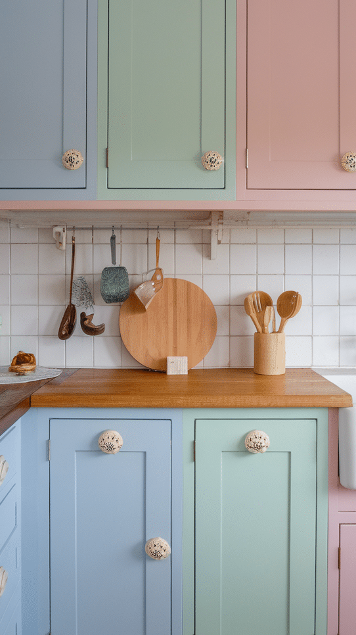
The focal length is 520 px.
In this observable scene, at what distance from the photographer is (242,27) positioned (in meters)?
1.62

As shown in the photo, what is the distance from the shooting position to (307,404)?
1444 mm

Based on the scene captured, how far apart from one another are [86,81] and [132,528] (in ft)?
4.44

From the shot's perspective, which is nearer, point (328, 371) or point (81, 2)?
point (81, 2)

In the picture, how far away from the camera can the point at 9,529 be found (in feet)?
4.49

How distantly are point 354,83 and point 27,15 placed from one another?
1.05 metres

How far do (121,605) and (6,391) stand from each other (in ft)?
2.27

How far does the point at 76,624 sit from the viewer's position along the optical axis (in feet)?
4.88

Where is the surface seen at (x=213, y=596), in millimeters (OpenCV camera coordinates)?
(102, 791, 1486)

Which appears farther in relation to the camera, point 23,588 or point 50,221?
point 50,221

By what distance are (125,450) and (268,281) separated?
2.93ft

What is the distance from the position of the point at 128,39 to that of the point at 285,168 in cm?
64

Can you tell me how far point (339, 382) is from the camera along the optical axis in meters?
1.88

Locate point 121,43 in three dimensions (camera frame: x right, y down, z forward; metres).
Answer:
(-0.18, -0.86, 1.62)

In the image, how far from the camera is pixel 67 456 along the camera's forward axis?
1474 millimetres

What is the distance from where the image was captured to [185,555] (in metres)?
1.49

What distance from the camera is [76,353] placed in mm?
1990

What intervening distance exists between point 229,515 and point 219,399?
0.33 meters

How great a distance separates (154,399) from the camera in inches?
56.9

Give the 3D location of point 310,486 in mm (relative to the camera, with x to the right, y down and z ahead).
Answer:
(374, 476, 1477)
